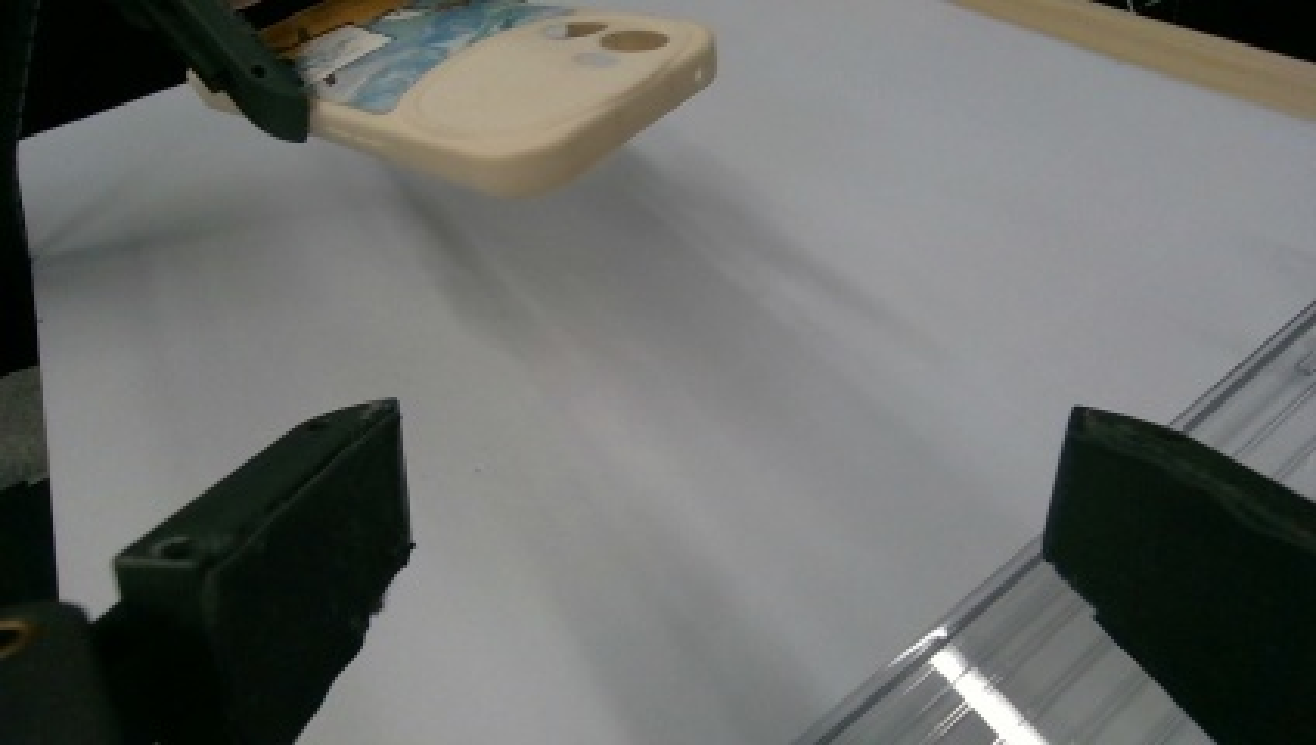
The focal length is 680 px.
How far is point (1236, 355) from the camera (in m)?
0.222
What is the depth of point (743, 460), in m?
0.221
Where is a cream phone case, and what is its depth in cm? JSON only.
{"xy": [491, 91], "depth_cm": 16.1}
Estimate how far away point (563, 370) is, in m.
0.256
